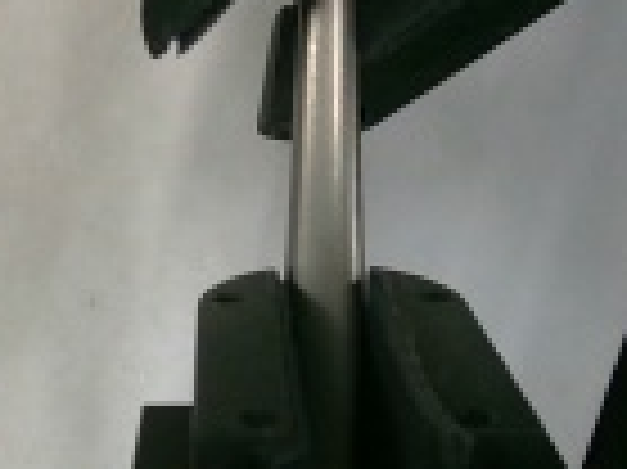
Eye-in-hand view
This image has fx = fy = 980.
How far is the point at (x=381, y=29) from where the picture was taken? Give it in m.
It's 0.105 metres away.
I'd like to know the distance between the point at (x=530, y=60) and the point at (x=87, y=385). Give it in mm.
Somewhere around 90 millimetres.
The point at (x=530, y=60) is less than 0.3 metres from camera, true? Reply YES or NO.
YES
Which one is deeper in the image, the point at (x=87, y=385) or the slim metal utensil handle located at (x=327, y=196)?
The more distant is the point at (x=87, y=385).
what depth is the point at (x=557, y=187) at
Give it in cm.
Close to 17.0 centimetres.
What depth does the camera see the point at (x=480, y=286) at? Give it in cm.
Estimated at 16.6 centimetres.
